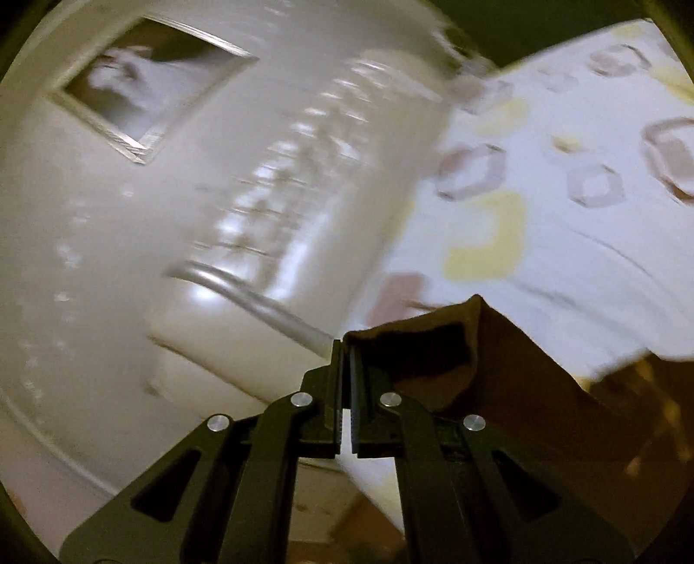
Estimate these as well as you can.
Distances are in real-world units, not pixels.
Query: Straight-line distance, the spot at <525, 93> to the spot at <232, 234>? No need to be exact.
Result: 1160 millimeters.
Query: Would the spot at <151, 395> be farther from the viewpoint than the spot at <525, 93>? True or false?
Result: True.
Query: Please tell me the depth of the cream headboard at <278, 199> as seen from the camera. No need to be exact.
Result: 834 millimeters.
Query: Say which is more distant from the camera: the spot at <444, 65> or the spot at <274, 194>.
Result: The spot at <444, 65>.
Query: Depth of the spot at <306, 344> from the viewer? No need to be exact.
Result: 749 millimeters.
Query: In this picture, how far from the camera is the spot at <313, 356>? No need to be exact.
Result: 749 millimeters.
